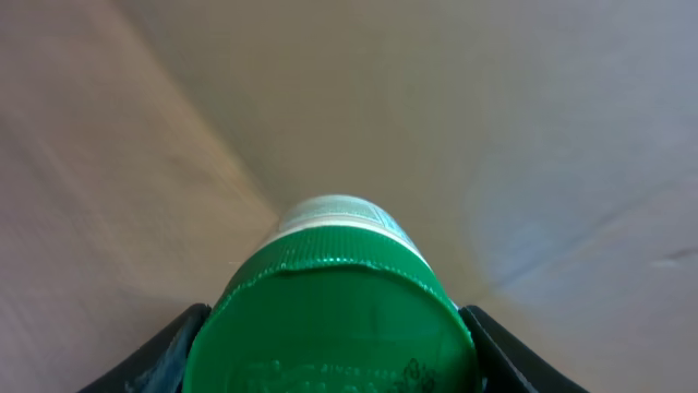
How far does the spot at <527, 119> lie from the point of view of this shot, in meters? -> The estimated depth of the spot at <527, 119> from the camera is 0.263 meters.
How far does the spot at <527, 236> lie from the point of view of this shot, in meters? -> The estimated depth of the spot at <527, 236> from the camera is 0.275 meters.
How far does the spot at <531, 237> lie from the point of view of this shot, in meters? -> The estimated depth of the spot at <531, 237> from the camera is 0.274 meters.
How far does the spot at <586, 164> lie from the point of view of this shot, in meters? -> The estimated depth of the spot at <586, 164> from the camera is 0.251 meters.
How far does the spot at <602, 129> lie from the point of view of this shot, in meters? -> The estimated depth of the spot at <602, 129> from the camera is 0.244 meters.
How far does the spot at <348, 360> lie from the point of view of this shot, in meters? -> The estimated depth of the spot at <348, 360> from the camera is 0.074 meters.
